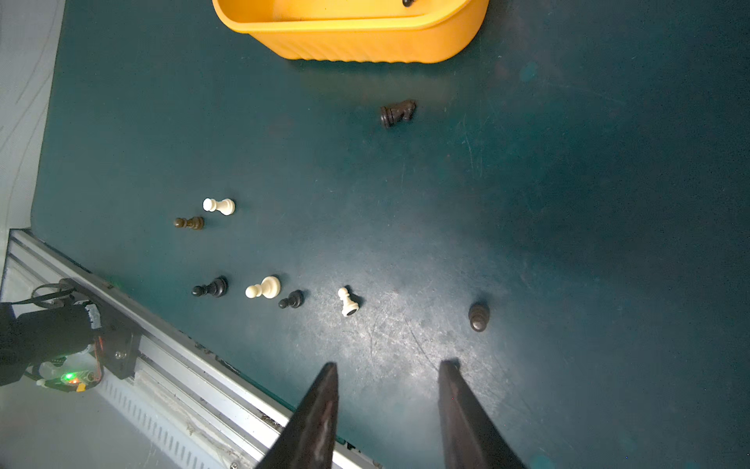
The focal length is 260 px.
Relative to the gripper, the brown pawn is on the right.
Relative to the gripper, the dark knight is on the right.
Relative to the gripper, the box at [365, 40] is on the left.
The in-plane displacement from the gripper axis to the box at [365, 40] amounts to 0.012 meters left and 0.120 meters up.
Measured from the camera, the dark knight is 0.236 meters away.
